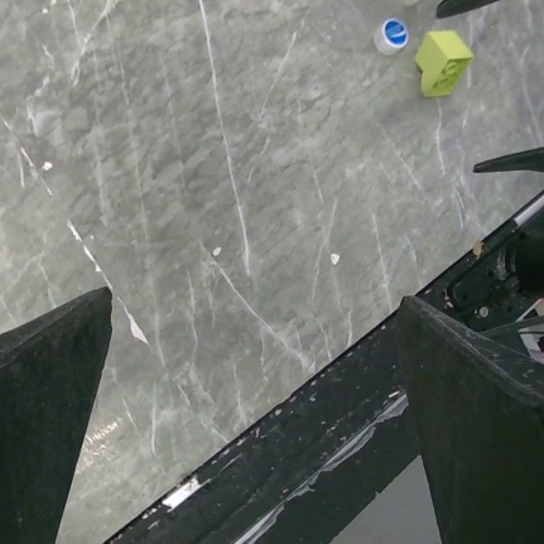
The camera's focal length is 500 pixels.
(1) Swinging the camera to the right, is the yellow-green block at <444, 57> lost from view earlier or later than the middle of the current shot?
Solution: later
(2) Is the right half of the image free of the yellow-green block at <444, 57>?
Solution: no
